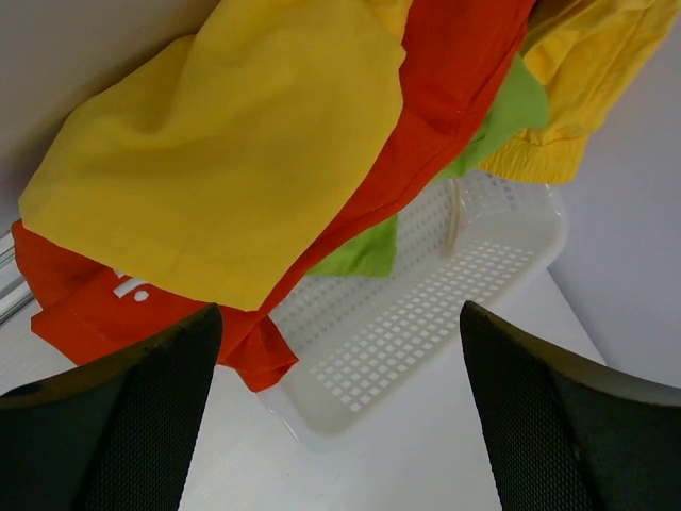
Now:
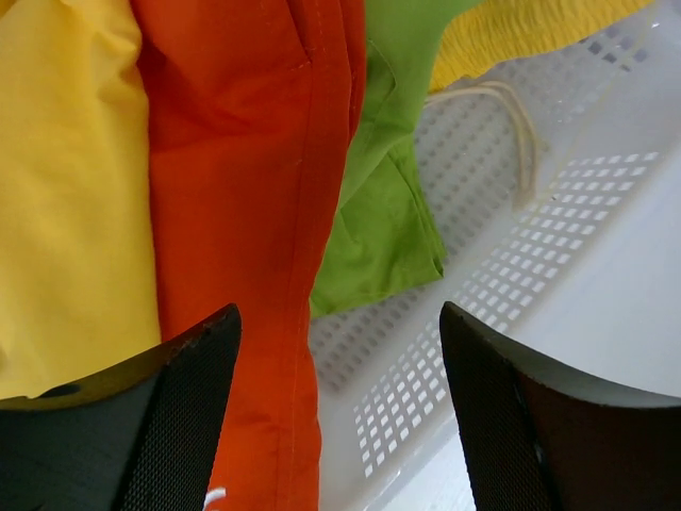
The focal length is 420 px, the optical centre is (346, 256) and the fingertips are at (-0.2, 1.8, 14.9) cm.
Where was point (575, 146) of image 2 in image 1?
[477, 232]
